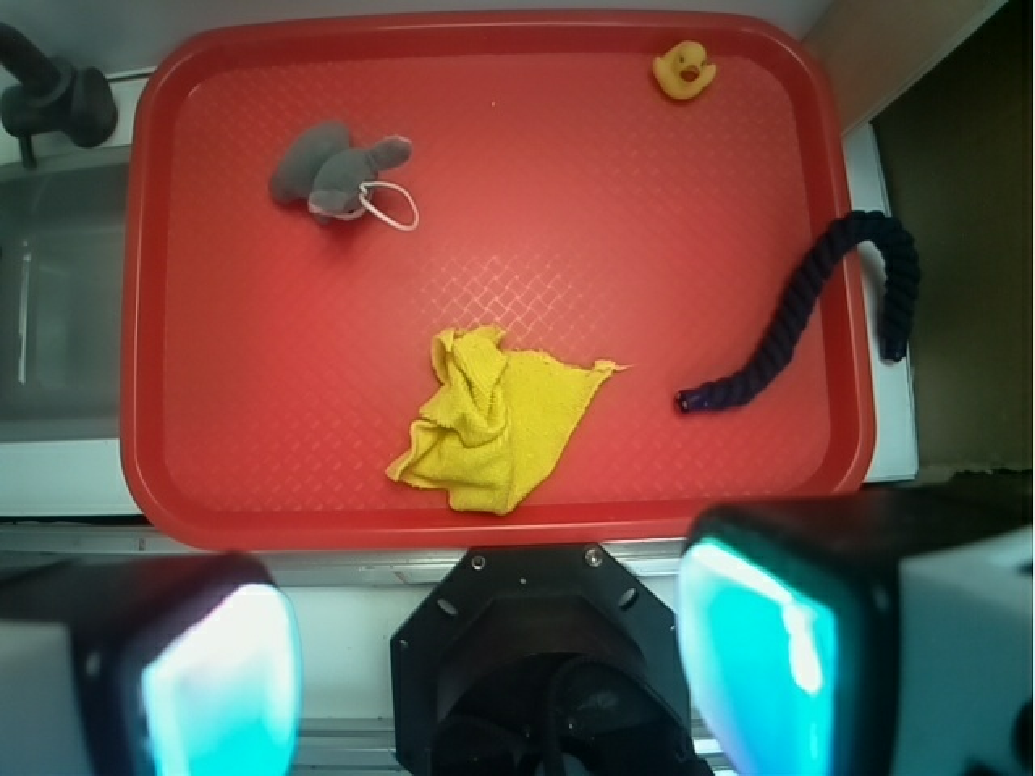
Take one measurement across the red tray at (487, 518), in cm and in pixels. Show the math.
Real span ~ 41.1 cm
Edge pixels: (125, 286), (860, 274)
Span in the image = sqrt((860 - 125)**2 + (286 - 274)**2) = 735 px
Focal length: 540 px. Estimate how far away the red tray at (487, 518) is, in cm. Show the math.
Distance from the camera = focal length * real span / span in the image = 540 * 41.1 / 735 = 30.2 cm
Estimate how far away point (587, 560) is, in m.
0.275
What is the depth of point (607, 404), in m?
0.298
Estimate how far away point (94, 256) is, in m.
0.311
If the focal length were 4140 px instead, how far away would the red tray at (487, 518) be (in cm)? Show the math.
Distance from the camera = focal length * real span / span in the image = 4140 * 41.1 / 735 = 231.5 cm
